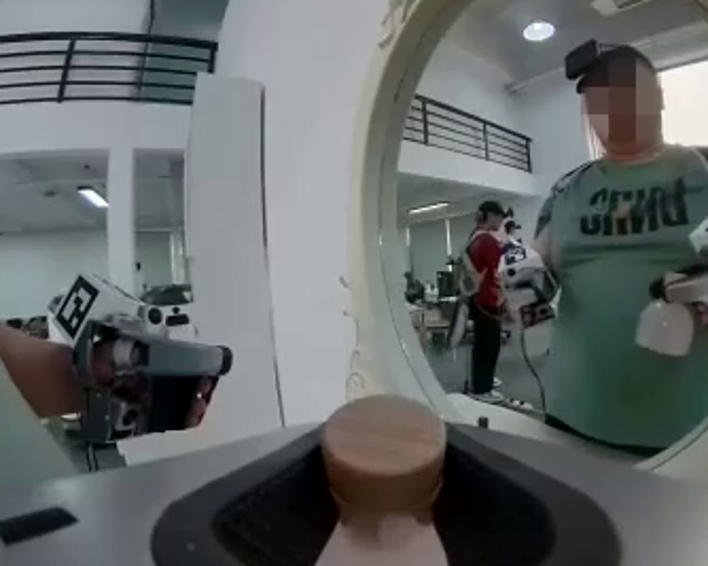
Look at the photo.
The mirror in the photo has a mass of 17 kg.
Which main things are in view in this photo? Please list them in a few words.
Mirror, people, railing, ceiling lights, hand-held device, gripper
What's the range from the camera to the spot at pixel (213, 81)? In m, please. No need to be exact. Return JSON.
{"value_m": 1.04}
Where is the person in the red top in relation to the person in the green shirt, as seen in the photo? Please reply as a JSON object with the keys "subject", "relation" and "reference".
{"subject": "person in the red top", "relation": "to the left of", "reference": "person in the green shirt"}
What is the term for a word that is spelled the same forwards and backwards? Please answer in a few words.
A palindrome
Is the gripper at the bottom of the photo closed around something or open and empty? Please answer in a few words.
Closed around an object
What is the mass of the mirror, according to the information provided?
The mirror has a mass of 17 kg.
